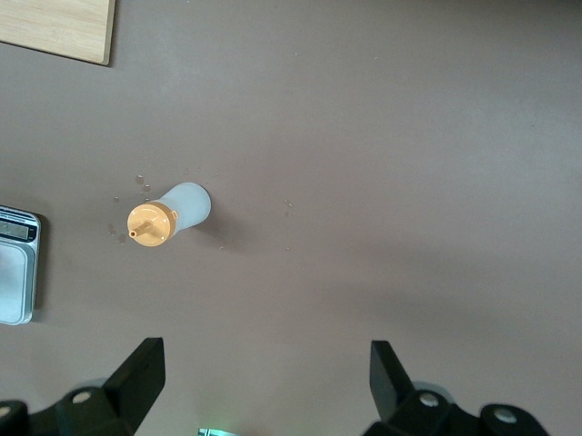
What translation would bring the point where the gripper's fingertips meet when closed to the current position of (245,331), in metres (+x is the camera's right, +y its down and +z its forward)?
(-0.074, 0.139, 0.464)

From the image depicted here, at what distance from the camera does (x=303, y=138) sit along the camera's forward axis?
552 mm

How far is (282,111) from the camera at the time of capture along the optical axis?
0.54 meters

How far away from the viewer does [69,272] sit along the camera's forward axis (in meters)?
0.62

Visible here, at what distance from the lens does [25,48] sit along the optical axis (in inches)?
21.11

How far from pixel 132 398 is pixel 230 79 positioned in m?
0.50

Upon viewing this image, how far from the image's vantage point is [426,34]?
0.51 meters

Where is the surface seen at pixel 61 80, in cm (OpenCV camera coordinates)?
(-36.2, -21.8, 54.5)

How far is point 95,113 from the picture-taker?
21.81 inches

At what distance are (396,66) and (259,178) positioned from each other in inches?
10.56

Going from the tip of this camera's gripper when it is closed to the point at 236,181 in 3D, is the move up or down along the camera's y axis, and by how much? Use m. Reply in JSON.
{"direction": "up", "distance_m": 0.122}

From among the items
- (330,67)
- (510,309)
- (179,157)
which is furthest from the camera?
(510,309)

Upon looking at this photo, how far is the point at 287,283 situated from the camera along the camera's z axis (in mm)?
605

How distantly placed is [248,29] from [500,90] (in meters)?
0.39

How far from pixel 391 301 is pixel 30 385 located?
0.70 metres

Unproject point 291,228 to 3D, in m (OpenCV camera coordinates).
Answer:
(-0.003, 0.014, 0.584)

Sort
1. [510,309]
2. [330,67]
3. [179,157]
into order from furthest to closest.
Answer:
[510,309] > [179,157] > [330,67]

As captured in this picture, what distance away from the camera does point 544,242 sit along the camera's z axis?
57.5cm

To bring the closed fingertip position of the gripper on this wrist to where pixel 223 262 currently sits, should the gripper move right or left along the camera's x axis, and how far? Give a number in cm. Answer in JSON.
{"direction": "left", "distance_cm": 10.9}

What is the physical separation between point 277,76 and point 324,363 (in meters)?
0.50

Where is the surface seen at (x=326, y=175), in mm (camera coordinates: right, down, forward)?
(54, -70, 564)

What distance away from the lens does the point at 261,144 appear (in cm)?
55.6

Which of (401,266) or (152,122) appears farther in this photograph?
(401,266)

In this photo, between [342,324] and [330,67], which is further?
[342,324]

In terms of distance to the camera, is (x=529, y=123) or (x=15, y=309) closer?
(x=529, y=123)

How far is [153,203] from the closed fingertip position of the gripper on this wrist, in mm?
319

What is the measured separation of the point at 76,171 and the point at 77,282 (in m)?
0.20
